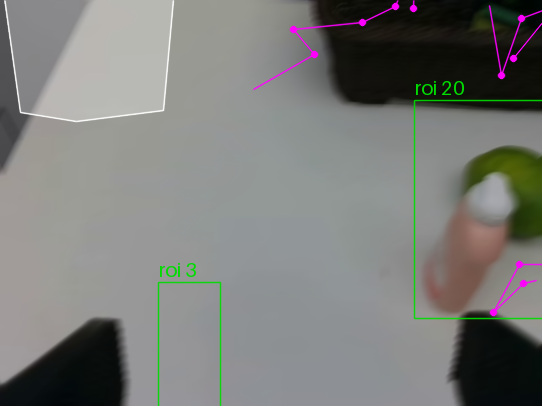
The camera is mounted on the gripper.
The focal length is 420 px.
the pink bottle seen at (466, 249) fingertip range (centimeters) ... 22.7
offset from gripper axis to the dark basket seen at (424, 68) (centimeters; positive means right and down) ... +16.4, -3.6
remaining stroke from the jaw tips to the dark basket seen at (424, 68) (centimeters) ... 36.4
